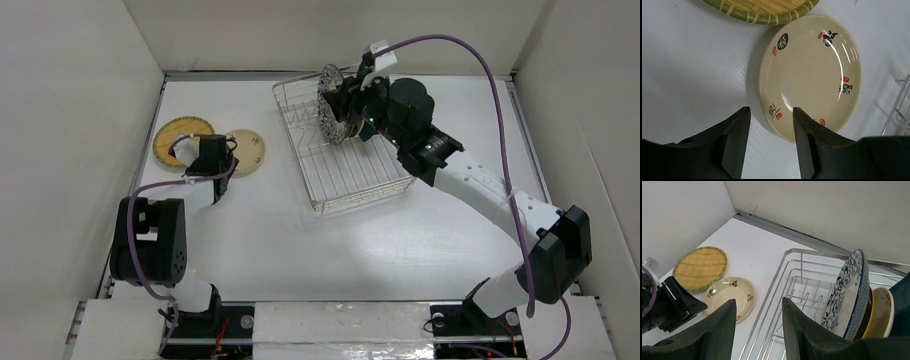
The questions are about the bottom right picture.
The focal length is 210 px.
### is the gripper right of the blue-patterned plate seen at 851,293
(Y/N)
N

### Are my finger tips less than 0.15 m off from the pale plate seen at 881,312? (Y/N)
N

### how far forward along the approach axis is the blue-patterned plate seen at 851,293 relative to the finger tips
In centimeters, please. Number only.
12.4

